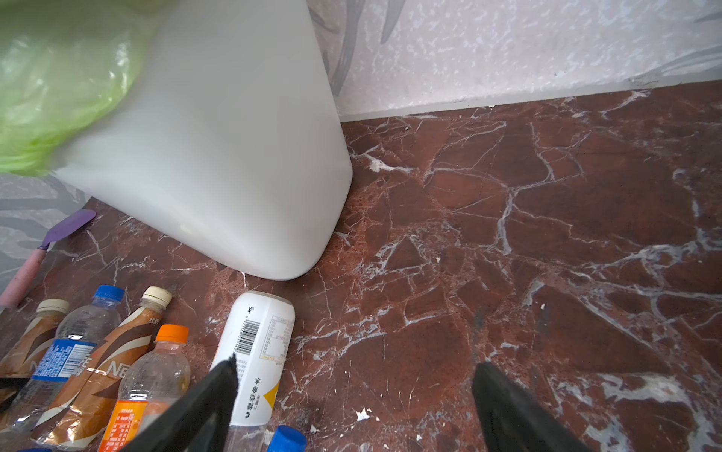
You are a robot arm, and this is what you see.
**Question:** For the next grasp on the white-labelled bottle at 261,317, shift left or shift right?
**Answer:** Left

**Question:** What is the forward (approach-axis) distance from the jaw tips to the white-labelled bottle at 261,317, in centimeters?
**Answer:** Approx. 12.2 centimeters

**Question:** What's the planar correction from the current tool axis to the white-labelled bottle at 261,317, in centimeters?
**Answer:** 8.3 centimeters left and 9.5 centimeters down

